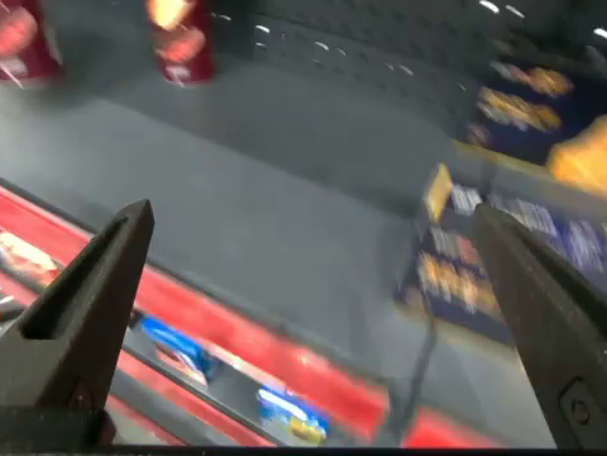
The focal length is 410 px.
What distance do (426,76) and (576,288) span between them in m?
0.40

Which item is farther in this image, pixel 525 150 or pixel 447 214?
pixel 525 150

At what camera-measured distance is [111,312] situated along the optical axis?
0.09 meters

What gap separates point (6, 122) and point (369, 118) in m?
0.37

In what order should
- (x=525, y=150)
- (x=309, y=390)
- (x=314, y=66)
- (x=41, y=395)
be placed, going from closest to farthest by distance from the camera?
(x=41, y=395)
(x=309, y=390)
(x=525, y=150)
(x=314, y=66)

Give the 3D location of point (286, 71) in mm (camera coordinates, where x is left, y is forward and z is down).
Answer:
(20, 463, -176)

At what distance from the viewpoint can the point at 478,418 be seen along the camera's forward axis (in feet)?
0.84

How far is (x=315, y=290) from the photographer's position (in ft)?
1.00

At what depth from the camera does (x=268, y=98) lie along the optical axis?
0.43m

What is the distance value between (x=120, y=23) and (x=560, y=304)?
0.60 m

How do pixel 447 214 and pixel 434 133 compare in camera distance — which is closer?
pixel 447 214

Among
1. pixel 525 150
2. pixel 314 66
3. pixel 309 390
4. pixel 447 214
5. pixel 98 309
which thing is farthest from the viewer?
pixel 314 66

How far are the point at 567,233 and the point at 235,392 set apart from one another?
0.53m

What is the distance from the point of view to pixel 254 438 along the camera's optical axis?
599 millimetres

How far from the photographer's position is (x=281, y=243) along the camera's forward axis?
32.8 cm

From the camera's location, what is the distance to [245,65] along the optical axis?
1.542ft

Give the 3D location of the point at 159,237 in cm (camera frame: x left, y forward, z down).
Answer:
(11.6, 32.7, 0.8)

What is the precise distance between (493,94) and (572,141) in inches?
3.02

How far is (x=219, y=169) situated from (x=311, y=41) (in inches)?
7.86

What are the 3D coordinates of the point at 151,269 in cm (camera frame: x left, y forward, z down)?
(11.7, 31.2, 3.2)

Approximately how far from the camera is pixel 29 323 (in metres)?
0.08

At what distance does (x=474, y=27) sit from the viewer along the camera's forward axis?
39.4cm

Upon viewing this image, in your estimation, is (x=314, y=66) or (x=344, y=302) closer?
(x=344, y=302)
